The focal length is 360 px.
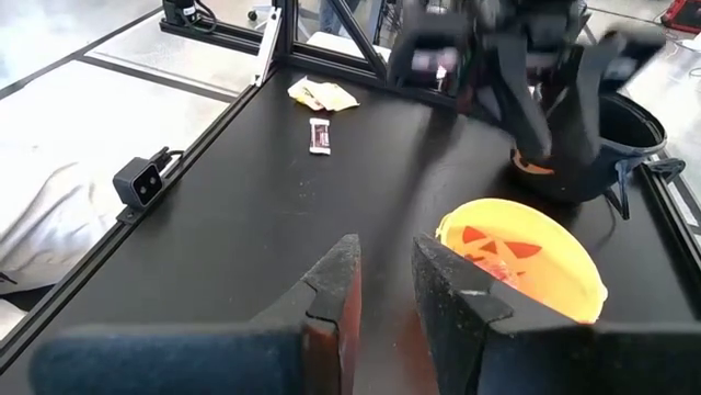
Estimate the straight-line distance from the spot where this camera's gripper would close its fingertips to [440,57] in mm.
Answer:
175

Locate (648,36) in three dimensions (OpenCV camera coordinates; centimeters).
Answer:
(20.0, -10.6, 23.6)

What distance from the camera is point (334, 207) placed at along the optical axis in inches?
19.03

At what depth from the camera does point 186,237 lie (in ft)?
1.375

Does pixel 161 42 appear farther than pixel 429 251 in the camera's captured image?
Yes

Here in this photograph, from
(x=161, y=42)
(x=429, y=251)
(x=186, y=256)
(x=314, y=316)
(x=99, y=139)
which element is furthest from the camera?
(x=161, y=42)

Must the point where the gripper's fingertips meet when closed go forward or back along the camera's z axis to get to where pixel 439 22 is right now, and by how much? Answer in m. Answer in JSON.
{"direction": "forward", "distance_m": 0.110}

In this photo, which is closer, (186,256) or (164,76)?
(186,256)

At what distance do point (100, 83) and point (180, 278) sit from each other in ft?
6.835

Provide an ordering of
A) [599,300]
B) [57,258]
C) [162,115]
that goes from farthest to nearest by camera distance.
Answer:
[162,115], [57,258], [599,300]

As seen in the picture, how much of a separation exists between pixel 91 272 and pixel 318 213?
10.19 inches

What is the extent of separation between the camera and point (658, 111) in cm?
270.3

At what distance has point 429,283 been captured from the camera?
88 mm

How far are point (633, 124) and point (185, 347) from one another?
0.666 metres

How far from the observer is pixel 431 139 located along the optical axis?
0.618 meters

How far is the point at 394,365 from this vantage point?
1.159ft

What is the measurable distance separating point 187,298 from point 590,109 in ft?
1.278

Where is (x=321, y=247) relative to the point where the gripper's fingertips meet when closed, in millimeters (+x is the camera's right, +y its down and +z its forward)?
(-46, 45, 328)

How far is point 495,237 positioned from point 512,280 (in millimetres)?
49

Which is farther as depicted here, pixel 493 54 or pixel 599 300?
pixel 599 300

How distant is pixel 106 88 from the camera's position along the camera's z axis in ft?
6.322

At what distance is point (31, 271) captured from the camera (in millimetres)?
589

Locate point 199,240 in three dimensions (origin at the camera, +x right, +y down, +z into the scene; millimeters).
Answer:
(-177, 53, 419)

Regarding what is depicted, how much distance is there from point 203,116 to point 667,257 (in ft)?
6.234

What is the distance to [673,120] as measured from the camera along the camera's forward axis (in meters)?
2.618

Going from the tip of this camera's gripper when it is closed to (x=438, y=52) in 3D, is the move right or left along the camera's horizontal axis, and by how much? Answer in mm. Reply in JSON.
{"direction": "right", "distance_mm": 47}

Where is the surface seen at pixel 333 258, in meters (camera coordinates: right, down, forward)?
(-0.004, 0.015, 0.086)
